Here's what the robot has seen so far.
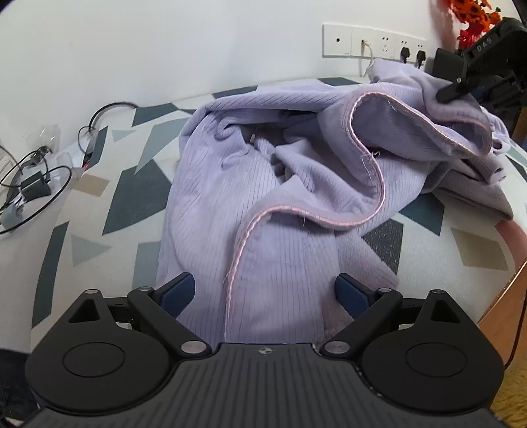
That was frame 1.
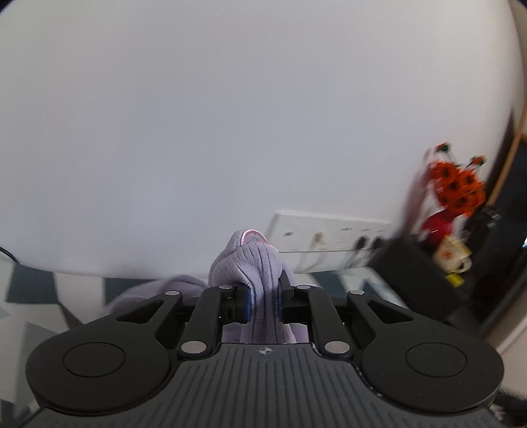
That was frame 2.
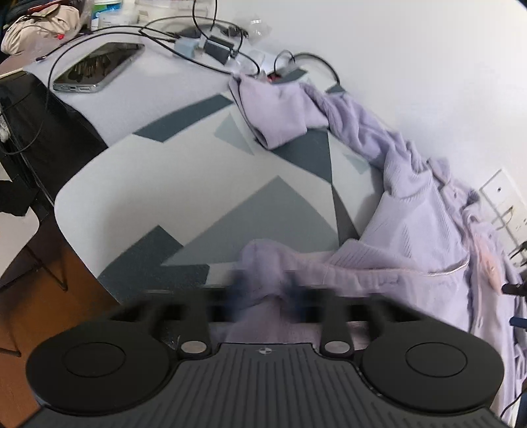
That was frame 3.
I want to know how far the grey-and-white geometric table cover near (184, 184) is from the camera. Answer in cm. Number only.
24.0
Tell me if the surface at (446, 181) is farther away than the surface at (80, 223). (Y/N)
Y
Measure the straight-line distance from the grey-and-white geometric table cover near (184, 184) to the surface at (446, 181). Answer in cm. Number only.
53.0
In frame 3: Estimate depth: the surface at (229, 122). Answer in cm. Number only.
32.3
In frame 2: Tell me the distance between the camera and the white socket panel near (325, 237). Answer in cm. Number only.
53.9
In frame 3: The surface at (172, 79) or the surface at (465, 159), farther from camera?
surface at (465, 159)
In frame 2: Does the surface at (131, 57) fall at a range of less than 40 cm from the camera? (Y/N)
Y
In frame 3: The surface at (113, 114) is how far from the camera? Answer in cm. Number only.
24.1
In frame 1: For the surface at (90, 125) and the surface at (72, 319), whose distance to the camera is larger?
surface at (90, 125)
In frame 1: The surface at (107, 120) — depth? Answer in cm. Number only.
43.6
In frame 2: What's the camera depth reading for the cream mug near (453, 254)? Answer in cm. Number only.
51.8
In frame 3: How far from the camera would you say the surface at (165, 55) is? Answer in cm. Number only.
36.8
